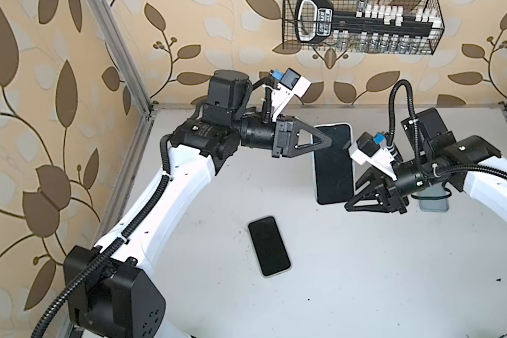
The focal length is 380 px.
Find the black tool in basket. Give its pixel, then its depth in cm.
(316, 19), 84.7 cm
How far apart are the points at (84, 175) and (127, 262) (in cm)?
62.4
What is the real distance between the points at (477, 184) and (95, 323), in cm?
52.9
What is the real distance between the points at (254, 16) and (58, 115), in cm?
52.4
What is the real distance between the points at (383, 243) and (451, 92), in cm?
56.1
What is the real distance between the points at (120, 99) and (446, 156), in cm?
95.6
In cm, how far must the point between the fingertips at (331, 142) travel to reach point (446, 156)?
19.1
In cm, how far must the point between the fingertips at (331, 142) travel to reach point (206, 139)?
21.8
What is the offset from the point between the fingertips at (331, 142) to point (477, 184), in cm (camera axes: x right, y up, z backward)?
20.3, -6.1, 11.4
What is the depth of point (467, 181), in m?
0.567
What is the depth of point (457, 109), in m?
1.236
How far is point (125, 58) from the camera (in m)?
1.110
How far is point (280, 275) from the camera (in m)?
0.890
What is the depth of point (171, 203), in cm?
48.9
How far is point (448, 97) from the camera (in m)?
1.232
